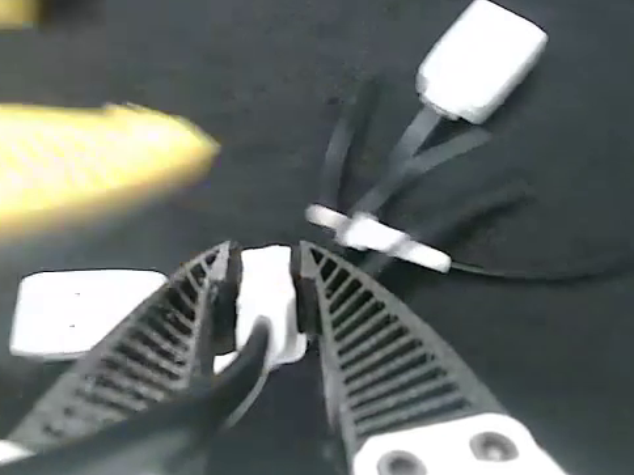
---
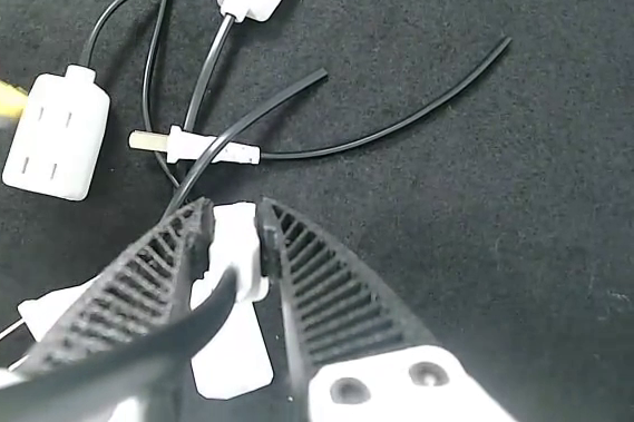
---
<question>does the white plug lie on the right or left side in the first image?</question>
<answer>right</answer>
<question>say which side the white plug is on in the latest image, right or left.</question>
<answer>left</answer>
